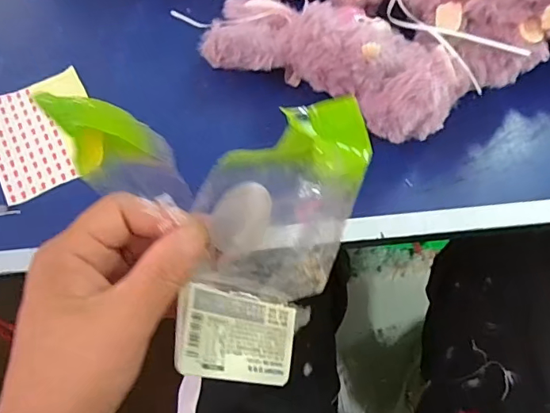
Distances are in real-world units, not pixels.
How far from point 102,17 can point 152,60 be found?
89 mm

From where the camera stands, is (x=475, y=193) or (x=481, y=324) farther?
(x=481, y=324)

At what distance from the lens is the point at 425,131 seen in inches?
15.45

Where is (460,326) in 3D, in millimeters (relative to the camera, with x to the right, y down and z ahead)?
(187, 122, 507)

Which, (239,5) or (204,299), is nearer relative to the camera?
(204,299)

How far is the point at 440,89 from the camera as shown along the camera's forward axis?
35.7cm

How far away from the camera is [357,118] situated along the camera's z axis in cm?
23.3

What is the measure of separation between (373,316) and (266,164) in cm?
72.3

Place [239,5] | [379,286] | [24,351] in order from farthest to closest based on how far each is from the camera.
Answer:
[379,286] > [239,5] > [24,351]

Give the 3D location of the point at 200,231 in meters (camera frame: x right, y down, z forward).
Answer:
(-0.037, 0.012, 0.227)

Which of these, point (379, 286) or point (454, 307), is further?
point (379, 286)

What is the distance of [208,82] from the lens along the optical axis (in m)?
0.45

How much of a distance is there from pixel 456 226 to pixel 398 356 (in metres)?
0.55

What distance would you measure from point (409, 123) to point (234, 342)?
229mm

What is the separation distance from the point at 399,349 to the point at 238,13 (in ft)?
2.21

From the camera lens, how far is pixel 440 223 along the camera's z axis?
15.38 inches

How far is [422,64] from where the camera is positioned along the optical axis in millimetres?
361

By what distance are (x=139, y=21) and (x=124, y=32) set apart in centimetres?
2.0

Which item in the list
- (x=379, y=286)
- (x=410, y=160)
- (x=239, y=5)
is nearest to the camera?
(x=410, y=160)

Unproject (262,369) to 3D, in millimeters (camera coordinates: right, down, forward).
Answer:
(-7, 83, 241)

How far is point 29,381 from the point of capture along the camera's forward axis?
0.19m

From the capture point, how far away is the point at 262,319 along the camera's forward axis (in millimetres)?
247

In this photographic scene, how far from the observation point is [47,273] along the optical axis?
0.666ft
